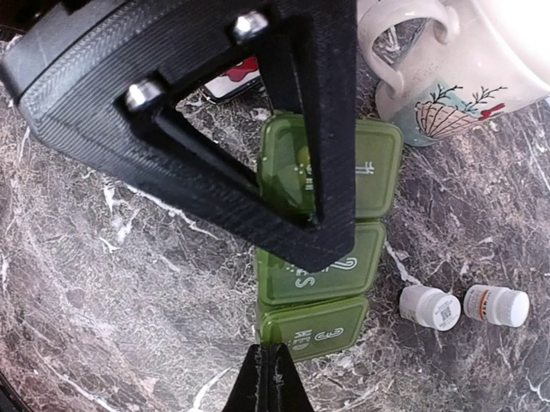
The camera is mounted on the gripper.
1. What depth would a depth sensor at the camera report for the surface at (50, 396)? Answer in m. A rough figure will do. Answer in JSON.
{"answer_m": 0.17}
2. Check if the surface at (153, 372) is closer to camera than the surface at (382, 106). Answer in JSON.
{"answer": true}
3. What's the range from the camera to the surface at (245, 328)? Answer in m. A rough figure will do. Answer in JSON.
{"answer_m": 0.20}
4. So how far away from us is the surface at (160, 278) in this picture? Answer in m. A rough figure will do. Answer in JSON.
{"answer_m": 0.19}
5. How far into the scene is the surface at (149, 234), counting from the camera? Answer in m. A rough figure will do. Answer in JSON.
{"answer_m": 0.20}
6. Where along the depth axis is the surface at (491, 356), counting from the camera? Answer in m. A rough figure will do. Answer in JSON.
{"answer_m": 0.22}
